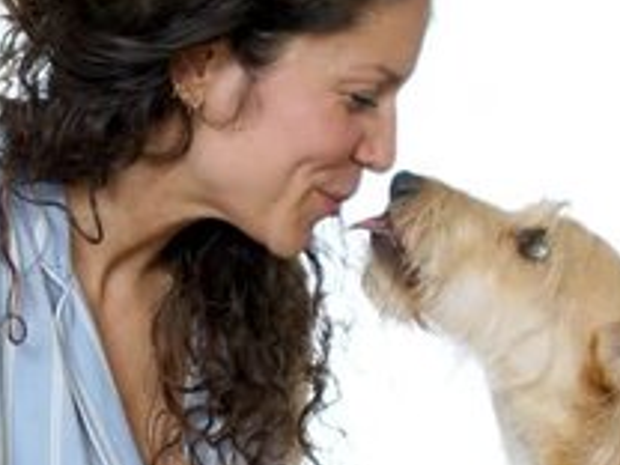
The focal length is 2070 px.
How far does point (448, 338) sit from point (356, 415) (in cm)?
480

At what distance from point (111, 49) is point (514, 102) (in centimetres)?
563

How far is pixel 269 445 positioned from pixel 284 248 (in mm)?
208

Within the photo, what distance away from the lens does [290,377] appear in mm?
1878

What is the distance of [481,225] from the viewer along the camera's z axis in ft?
7.14

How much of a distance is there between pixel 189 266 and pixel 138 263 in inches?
2.4

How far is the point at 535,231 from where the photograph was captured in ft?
7.02

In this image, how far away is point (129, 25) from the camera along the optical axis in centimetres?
167

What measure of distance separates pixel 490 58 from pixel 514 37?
11cm

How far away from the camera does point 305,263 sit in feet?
6.66

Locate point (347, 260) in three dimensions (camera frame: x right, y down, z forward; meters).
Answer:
(0.04, 0.03, 2.13)

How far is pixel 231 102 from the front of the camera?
168 cm

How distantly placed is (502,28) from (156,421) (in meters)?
5.59

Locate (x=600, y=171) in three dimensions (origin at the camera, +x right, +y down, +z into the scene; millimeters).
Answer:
(991, -208, 7134)

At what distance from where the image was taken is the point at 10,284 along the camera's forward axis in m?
1.62

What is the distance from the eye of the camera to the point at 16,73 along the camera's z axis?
174 cm

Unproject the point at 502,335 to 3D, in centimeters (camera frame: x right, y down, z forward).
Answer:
(20, 10, 212)

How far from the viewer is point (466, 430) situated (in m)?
7.29
